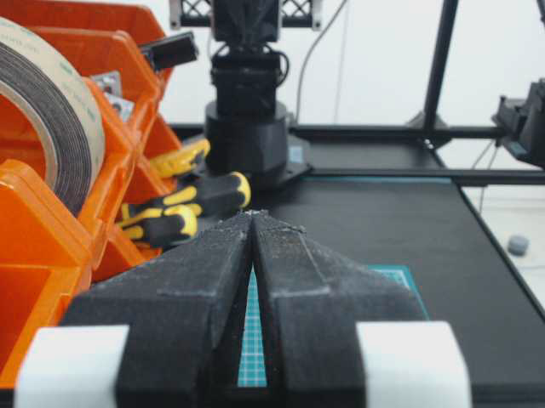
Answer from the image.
the point at (371,44) depth value ... 1.810 meters
distance from the point at (524,111) to the point at (370,118) ... 1.074 meters
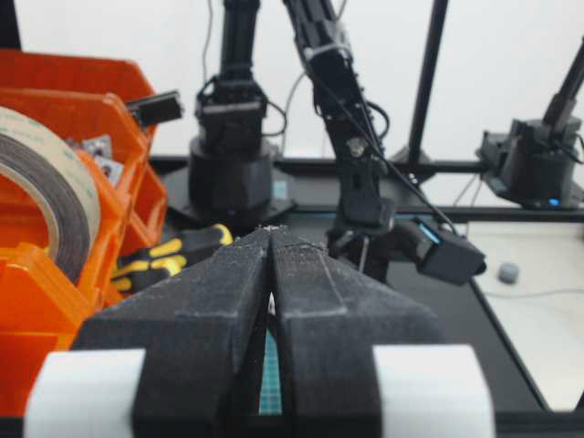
the point at (146,354) depth value ... 0.054 meters
distance from the point at (146,354) to the point at (307,106) ... 1.744 meters
